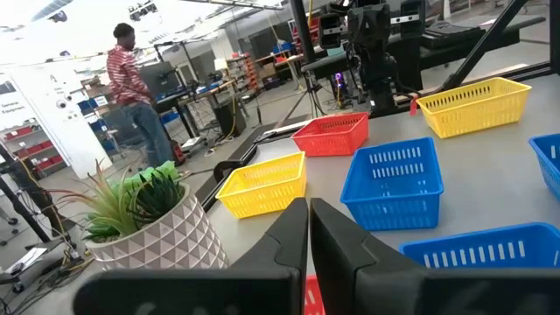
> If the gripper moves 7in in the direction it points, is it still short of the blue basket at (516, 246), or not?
no
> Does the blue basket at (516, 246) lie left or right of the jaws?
Right, I think.
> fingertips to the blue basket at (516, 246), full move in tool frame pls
Move the gripper 8.3in to the right, 4.4in down and 4.9in forward.
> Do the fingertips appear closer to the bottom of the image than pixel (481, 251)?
No.
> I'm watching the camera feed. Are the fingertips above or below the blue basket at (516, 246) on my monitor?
In the picture, the fingertips are above the blue basket at (516, 246).
